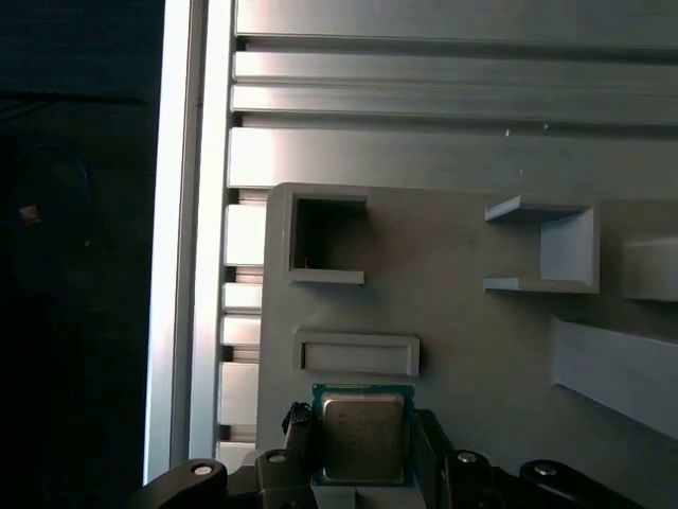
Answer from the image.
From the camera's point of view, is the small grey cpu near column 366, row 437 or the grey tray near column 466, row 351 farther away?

Probably the grey tray.

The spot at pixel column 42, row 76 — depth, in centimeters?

Looks like 109.7 centimeters.

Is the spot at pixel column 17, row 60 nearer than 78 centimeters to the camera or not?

No.

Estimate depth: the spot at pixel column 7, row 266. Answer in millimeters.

Close to 1074 millimeters.

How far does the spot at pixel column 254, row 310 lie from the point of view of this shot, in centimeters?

About 21.3 centimeters from the camera.

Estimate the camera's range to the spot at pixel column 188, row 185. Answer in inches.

Around 8.5 inches.

